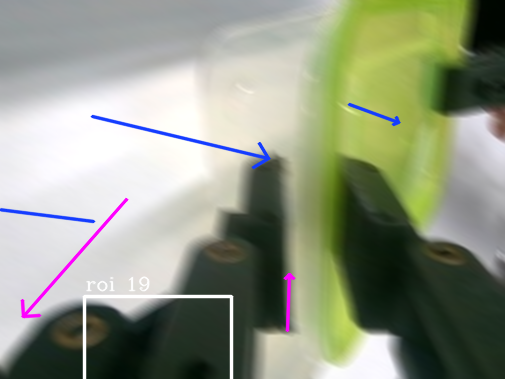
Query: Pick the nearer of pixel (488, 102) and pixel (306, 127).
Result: Pixel (306, 127).
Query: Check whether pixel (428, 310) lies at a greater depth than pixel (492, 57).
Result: No.
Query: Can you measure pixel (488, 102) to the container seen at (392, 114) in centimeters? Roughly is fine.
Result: 5 cm.
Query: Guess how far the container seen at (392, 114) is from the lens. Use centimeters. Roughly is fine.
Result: 19 cm.
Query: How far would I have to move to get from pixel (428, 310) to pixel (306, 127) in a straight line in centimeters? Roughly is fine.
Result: 5 cm.
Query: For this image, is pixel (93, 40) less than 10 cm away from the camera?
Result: No.
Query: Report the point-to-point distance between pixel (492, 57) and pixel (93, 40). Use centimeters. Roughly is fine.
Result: 19 cm.
